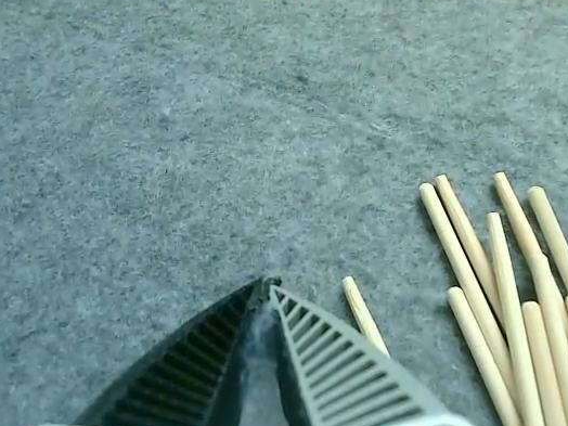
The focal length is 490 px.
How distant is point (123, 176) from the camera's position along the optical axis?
0.202 meters

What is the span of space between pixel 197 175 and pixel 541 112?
140mm

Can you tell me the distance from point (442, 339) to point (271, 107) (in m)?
0.115

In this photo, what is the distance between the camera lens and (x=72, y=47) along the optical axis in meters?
0.238

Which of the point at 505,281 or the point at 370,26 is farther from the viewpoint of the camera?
the point at 370,26

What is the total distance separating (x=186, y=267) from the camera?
0.182 meters

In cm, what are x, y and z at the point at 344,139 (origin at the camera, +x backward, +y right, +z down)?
(-19.8, 2.4, -3.0)

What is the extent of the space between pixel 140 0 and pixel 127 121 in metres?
0.074

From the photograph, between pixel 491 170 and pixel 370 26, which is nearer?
pixel 491 170

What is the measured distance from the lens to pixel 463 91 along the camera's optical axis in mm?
202

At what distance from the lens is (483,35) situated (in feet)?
0.703

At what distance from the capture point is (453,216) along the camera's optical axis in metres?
0.176

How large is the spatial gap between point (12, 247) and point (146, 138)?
6.7cm

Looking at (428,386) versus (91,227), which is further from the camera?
(91,227)

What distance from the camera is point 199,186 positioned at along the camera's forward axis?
0.642ft

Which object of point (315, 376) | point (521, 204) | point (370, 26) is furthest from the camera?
point (370, 26)

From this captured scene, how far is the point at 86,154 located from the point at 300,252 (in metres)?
0.102

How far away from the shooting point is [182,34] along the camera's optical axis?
234 mm

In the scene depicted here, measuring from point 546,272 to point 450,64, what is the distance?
3.86 inches

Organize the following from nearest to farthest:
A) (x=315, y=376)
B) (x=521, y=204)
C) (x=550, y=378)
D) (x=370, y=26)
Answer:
(x=315, y=376) → (x=550, y=378) → (x=521, y=204) → (x=370, y=26)

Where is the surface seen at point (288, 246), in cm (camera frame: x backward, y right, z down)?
(-18.1, 0.2, 1.2)

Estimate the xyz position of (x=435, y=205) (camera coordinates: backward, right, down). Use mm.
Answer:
(-178, 55, -3)

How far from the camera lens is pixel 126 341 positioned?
0.172m
